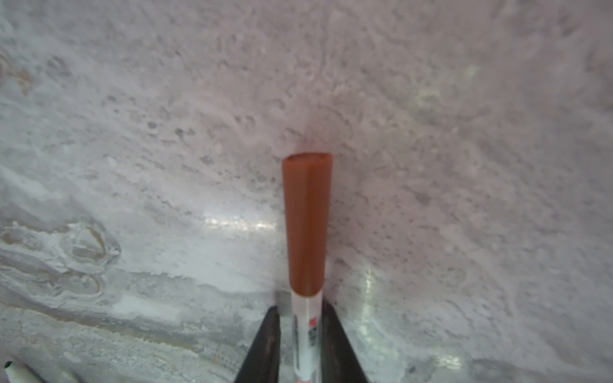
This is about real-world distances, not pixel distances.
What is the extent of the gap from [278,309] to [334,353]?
3.4 centimetres

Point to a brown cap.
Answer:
(307, 223)

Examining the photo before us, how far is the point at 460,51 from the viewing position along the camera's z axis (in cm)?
5.3

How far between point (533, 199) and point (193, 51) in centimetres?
9.4

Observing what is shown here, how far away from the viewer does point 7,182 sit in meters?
0.086

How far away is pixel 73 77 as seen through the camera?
0.065 metres

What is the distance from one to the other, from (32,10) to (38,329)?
0.510 feet

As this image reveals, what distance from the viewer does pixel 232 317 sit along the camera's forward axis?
10.6cm

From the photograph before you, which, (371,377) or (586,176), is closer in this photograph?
(586,176)

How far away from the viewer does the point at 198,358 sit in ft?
0.415

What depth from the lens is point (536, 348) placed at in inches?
3.67

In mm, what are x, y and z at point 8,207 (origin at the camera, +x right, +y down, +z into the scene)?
(-115, 6, 92)

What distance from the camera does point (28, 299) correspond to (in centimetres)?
12.0

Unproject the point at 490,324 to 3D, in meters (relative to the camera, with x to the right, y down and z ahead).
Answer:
(0.064, 0.043, 0.090)

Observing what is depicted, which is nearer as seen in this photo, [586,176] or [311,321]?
[586,176]

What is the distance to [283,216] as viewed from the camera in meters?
0.078

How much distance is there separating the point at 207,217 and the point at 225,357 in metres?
0.079

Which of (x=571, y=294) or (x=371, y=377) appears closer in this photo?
(x=571, y=294)
